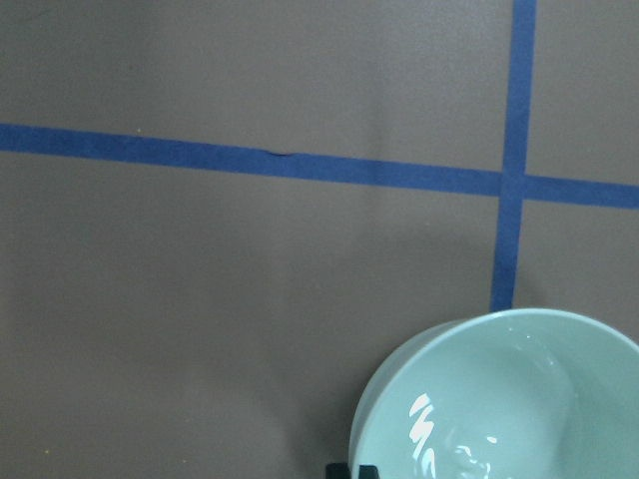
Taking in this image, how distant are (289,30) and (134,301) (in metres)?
0.120

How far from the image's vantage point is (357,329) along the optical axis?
185 mm

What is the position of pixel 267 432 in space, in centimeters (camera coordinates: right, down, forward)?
(-2.1, 7.6, 18.3)

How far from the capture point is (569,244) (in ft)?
0.628

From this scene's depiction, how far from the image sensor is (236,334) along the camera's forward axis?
0.595 feet

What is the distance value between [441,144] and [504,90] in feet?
0.112

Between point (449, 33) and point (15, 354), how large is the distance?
209 millimetres

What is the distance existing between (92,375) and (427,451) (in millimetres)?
136

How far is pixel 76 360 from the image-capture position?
177 mm

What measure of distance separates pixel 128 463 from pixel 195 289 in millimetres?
73

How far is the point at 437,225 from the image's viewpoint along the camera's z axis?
0.612 feet

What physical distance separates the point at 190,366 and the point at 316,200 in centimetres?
8.1

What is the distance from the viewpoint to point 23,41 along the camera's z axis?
0.171 meters

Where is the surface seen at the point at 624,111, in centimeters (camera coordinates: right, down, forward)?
(12.7, -5.4, 19.1)

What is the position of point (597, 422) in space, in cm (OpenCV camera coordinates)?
(11.0, 7.2, 18.3)

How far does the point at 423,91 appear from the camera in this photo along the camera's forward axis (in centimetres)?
18.4

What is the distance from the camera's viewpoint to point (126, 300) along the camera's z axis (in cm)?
17.8

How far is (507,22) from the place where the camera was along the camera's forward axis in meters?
0.186
